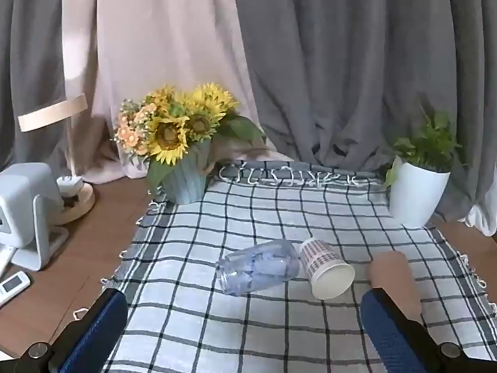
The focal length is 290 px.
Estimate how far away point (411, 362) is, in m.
0.064
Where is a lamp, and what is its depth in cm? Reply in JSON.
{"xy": [71, 185], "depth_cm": 62.5}
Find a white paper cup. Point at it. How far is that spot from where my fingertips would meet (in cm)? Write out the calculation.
Where the fingertips would meet: at (243, 284), depth ≈ 13.1 cm
White paper cup: at (330, 274), depth ≈ 39.4 cm
Ahead = object depth − fingertip depth = 39.4 − 13.1 = 26.3 cm
Right of the fingertips ≈ 12.6 cm
Down from the fingertips ≈ 6.0 cm
Straight-line distance = √(ahead² + right² + down²) = √(26.3² + 12.6² + 6.0²) = 29.8 cm
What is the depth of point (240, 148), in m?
0.733
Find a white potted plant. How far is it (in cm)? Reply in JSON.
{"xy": [417, 178], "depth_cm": 50.8}
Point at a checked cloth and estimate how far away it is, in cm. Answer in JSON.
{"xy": [276, 366], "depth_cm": 32.3}
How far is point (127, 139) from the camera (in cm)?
48.0
